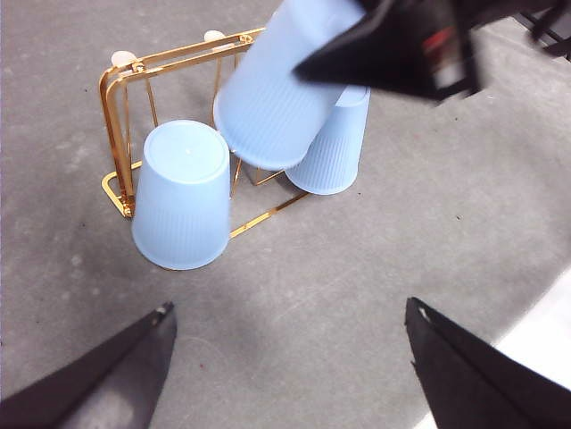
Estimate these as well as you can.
How far is point column 542, row 21 away from point column 58, row 217 in cm? Just the number.
Answer:
42.8
How far is point column 449, row 389 away from point column 413, row 399 in cm? Just the number.
Answer:
31.5
How far is point column 227, row 161 away from point column 542, row 387 in cm? Just the number.
Answer:
24.5
